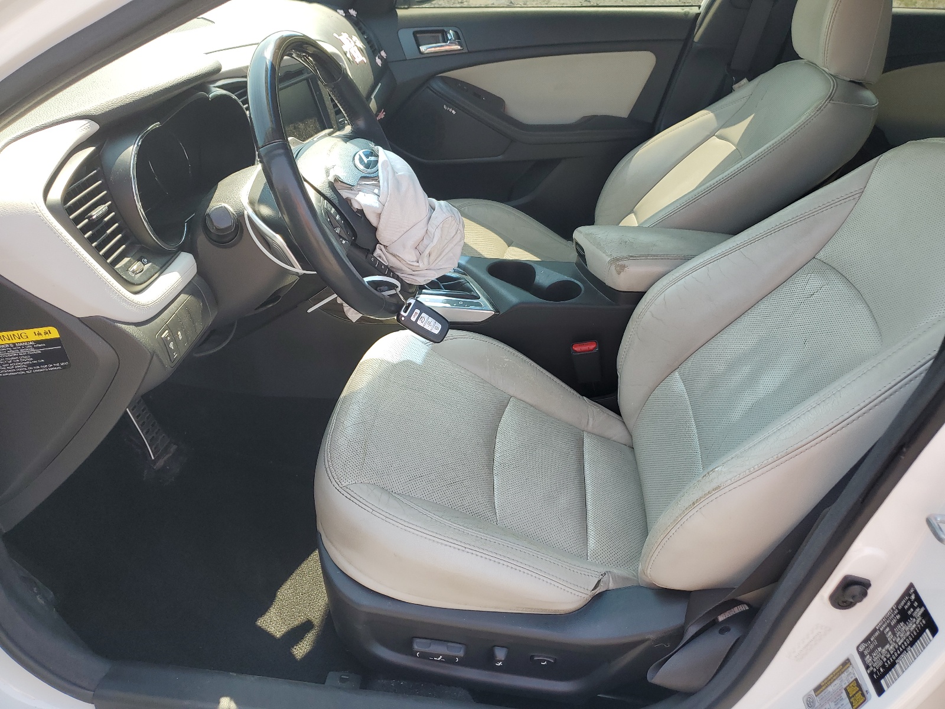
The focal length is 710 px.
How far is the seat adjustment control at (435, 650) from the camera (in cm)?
96.9
